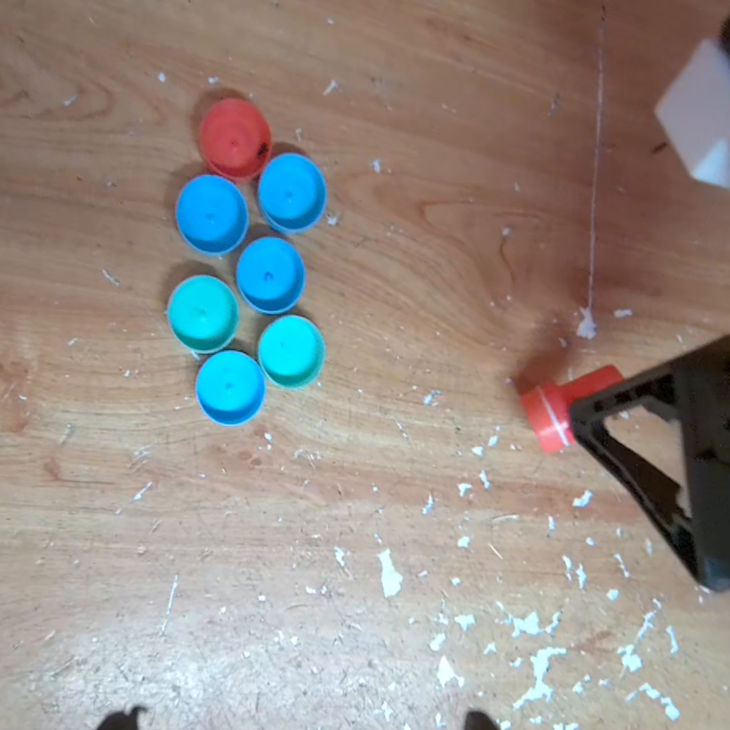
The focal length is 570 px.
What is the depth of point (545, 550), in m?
0.267
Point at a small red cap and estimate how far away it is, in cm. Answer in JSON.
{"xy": [236, 138], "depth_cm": 21.2}
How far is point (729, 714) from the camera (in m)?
0.306
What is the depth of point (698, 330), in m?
0.278
